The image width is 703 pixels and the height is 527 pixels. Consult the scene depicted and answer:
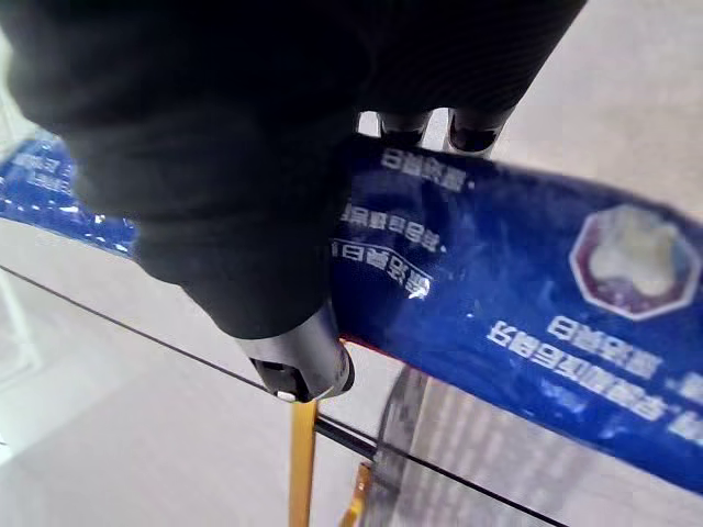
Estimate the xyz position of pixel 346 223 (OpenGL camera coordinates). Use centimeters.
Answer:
(0.1, 1.5, -9.7)

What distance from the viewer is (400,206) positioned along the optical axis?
96mm

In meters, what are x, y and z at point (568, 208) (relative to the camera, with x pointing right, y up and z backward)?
(0.061, 0.018, -0.089)

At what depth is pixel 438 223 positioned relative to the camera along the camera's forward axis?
94 millimetres

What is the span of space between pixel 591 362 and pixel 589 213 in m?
0.04

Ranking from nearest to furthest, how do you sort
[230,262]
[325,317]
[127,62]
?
[127,62]
[230,262]
[325,317]

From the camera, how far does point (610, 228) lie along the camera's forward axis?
84 millimetres

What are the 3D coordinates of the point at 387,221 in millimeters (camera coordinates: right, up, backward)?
(13, 16, -96)

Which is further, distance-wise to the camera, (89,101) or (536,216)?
(536,216)

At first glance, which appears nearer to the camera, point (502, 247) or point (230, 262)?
point (230, 262)

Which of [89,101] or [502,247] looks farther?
[502,247]

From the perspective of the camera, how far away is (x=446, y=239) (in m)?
0.09

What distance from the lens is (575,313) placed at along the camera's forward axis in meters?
0.08

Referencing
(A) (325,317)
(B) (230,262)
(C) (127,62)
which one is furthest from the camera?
(A) (325,317)

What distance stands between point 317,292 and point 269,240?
20 millimetres

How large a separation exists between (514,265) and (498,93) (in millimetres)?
43

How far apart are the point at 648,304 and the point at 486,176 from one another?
5.0 centimetres

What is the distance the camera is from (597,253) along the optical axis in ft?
0.28

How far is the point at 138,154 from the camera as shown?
46mm

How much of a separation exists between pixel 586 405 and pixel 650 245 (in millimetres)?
42

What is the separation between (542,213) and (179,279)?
9.1cm

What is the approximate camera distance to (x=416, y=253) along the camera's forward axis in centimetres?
9.4

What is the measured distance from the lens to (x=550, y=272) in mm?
85
